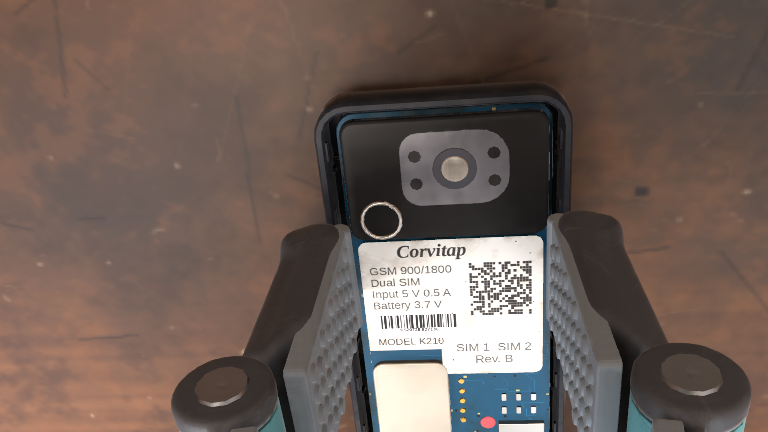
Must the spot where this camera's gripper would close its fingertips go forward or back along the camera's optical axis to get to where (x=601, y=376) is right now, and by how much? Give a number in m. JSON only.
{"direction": "back", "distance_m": 0.033}

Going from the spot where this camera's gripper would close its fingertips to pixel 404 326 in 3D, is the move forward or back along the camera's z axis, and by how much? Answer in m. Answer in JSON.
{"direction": "forward", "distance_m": 0.031}

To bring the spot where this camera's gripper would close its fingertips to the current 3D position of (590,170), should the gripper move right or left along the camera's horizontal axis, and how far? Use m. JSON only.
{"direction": "right", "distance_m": 0.031}

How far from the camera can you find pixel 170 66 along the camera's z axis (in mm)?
149

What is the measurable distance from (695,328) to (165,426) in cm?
13.8

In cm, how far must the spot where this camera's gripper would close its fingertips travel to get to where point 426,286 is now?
2.7

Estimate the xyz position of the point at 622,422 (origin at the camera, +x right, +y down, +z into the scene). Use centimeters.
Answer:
(3.8, 3.2, 11.3)

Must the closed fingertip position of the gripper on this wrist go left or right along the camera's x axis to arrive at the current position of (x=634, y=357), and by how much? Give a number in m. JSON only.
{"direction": "right", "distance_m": 0.024}

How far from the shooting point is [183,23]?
144 millimetres

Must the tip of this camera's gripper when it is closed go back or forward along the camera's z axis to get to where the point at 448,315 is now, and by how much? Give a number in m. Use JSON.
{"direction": "forward", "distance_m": 0.029}

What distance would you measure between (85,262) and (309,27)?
0.080 m

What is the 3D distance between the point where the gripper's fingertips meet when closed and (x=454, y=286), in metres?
0.026

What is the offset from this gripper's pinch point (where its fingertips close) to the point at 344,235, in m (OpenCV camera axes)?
(-0.020, -0.014, 0.005)

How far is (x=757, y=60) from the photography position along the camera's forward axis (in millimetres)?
139

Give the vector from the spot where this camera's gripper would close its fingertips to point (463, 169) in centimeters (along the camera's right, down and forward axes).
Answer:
(0.4, -2.7, 1.1)

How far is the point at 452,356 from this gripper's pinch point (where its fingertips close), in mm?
37

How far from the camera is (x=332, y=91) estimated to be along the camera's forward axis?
0.486 feet

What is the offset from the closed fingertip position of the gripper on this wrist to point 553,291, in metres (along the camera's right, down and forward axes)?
(0.019, -0.004, 0.000)

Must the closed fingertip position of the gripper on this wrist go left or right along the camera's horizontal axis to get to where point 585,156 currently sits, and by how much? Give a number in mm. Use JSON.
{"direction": "right", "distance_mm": 30}

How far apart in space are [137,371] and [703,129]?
14.7 centimetres
